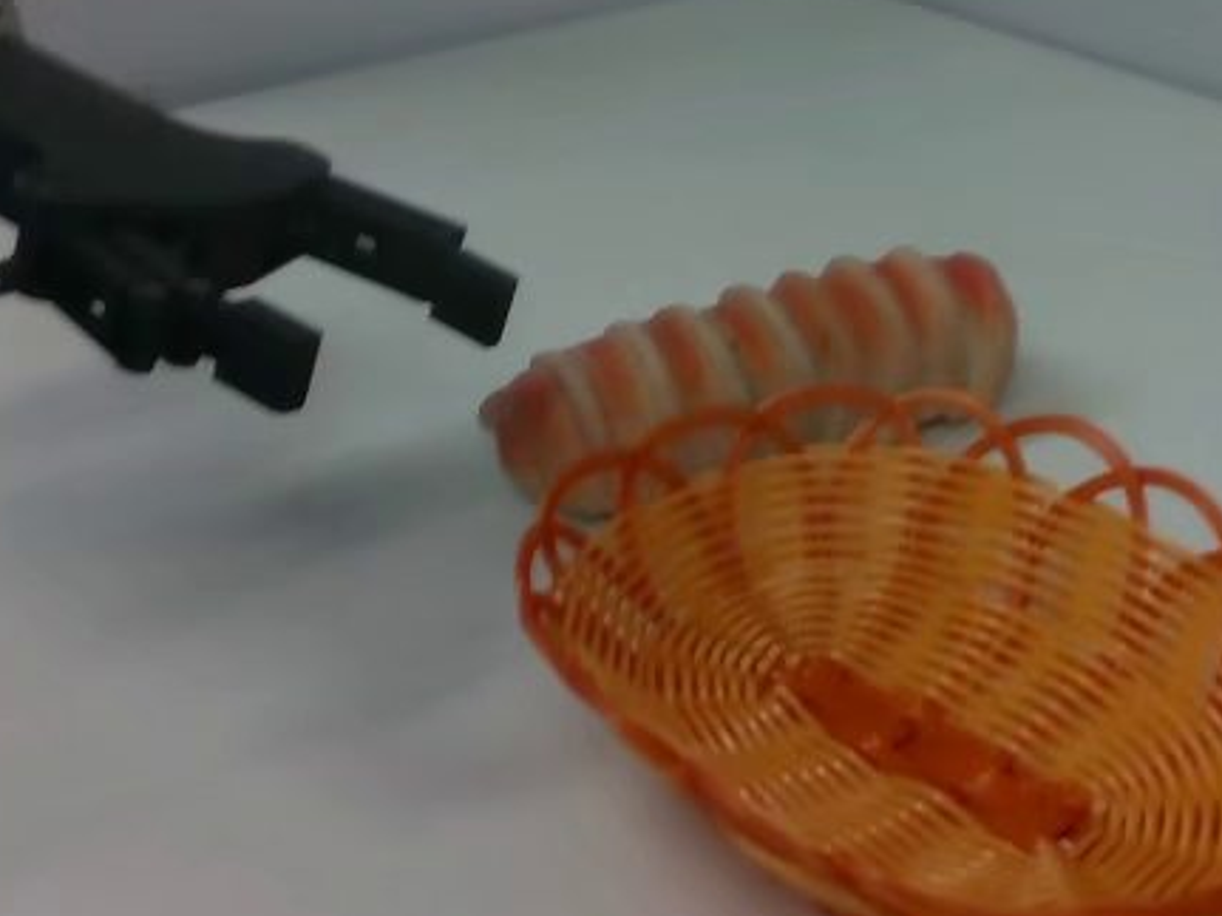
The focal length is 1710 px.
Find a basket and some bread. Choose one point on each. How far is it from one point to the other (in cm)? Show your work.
Basket: pixel (1195, 636), depth ~ 33.1 cm
Bread: pixel (755, 355), depth ~ 43.1 cm
Gap across the image ~ 9.9 cm
Depth gap = 43.1 - 33.1 = 10.0 cm
Distance = sqrt(gap across the image**2 + depth gap**2) = sqrt(9.9**2 + 10.0**2) = 14.1 cm
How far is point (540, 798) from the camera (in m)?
0.343
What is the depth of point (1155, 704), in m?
0.326
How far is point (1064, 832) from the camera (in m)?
0.308
